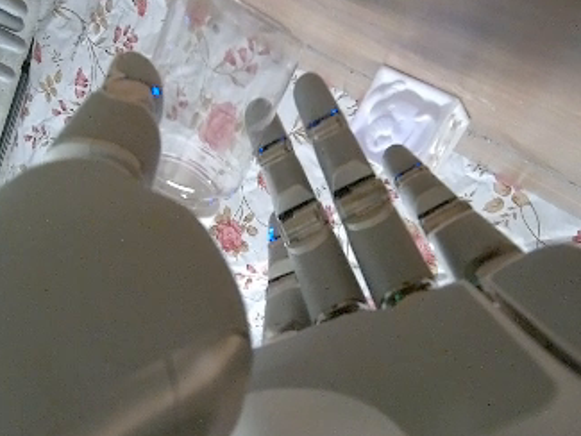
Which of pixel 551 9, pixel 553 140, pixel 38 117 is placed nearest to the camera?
pixel 551 9

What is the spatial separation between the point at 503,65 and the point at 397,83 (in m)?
0.106

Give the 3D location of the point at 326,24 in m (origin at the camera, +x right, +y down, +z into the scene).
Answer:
(0.020, -0.104, 0.235)

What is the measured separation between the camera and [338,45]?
0.902 feet

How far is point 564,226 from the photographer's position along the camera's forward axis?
53.9 cm

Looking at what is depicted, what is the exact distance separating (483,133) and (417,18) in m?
0.181

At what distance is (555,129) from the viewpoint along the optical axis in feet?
0.616

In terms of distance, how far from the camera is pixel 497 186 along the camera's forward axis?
0.563 meters

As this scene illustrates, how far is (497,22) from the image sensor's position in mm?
116

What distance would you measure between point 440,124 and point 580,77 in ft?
0.379

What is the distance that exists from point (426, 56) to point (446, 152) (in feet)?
0.332

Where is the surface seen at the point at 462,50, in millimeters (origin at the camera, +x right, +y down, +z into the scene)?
(64, -57, 153)

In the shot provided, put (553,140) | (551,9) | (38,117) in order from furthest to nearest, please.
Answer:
(38,117) > (553,140) > (551,9)

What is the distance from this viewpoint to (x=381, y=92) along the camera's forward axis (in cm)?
25.3

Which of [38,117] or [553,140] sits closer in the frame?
[553,140]

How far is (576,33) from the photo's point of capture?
0.326ft

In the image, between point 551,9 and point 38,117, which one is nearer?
point 551,9

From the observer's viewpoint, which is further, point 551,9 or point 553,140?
point 553,140

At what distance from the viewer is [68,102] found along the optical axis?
2.662 ft

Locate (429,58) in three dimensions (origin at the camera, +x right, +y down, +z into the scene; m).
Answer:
(0.063, -0.067, 0.185)

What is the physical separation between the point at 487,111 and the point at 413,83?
4.4 centimetres

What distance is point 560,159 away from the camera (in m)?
0.246

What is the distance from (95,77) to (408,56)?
29.92 inches
